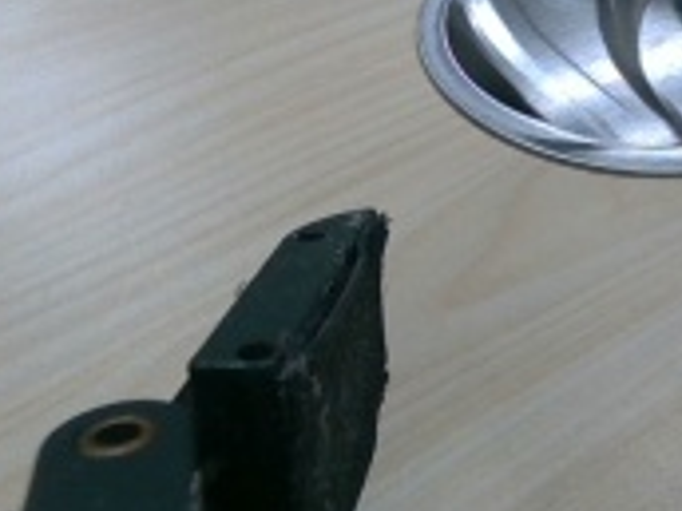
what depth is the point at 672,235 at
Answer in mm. 217 millimetres.
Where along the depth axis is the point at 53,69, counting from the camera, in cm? 29.7 centimetres.
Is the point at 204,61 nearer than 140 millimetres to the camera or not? No.
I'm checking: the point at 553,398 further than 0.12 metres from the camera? Yes.
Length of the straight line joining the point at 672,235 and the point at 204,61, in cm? 16.0 centimetres.
